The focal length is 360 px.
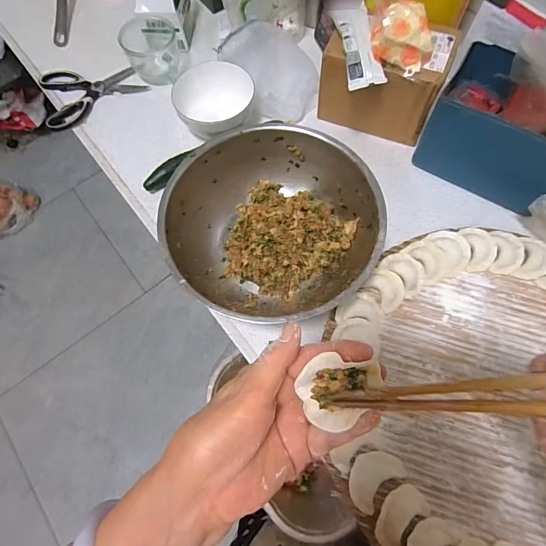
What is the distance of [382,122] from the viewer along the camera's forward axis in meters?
0.56

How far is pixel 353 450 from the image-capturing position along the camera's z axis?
400 millimetres

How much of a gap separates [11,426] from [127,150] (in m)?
1.07

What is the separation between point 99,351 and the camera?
1290 mm

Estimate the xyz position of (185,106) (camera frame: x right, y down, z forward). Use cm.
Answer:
(-14.1, -27.0, 58.1)

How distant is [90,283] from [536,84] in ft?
4.66

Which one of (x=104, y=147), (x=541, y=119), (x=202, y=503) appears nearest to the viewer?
(x=202, y=503)

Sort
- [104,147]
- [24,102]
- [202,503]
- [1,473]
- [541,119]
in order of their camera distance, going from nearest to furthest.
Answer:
1. [202,503]
2. [541,119]
3. [104,147]
4. [1,473]
5. [24,102]

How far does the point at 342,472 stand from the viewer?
15.82 inches

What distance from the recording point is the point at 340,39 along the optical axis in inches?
19.35

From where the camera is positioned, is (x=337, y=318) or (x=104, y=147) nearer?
(x=337, y=318)

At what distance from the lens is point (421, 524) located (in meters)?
0.37

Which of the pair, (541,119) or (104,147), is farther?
(104,147)

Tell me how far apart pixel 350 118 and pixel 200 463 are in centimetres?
54.3

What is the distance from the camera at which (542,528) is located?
376 mm

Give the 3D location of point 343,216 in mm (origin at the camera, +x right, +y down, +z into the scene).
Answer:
(102, -82, 517)

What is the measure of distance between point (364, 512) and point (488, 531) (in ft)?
0.43

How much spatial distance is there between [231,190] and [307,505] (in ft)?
1.57

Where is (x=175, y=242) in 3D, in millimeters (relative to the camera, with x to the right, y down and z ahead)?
(-122, -39, 457)

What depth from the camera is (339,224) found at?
1.698ft

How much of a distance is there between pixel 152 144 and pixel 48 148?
50.07 inches

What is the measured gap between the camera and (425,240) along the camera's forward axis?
48.4cm

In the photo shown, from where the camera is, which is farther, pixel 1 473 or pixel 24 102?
pixel 24 102
